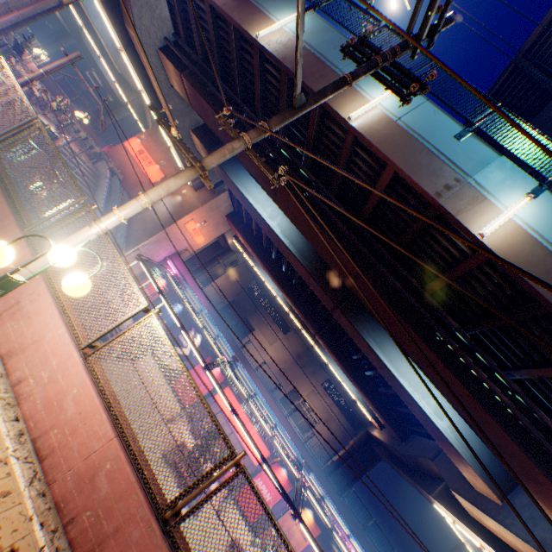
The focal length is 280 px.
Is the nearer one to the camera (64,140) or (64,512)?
(64,512)

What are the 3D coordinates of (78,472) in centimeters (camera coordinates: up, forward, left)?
(-260, 366, 263)

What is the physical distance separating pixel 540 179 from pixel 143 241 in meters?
31.5

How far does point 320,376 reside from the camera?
147 feet

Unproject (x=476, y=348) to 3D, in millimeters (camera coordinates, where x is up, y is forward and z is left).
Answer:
(-2383, 9133, -6636)

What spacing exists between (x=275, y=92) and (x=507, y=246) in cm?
991

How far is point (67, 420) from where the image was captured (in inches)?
152

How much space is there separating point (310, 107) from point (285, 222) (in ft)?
41.7

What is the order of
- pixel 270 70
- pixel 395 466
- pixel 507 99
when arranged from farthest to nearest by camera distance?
1. pixel 395 466
2. pixel 507 99
3. pixel 270 70

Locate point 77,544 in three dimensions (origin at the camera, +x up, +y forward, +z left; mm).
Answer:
(-3316, 3406, 2454)

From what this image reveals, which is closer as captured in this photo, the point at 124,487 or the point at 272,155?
the point at 124,487

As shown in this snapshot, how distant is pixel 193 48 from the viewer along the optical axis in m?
15.1

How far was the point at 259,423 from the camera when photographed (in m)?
24.4

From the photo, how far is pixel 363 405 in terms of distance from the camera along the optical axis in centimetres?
2886

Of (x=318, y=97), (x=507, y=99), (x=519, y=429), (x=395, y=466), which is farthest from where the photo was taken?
(x=395, y=466)

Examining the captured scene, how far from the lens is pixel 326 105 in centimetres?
888

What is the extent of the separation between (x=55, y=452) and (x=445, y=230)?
538cm

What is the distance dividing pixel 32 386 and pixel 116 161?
3179cm

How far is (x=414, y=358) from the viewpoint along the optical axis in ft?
36.2

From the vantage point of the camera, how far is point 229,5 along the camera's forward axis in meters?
10.7

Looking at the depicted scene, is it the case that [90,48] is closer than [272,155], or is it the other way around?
[272,155]

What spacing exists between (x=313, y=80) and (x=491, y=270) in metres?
8.06

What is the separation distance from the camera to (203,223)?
2906 centimetres
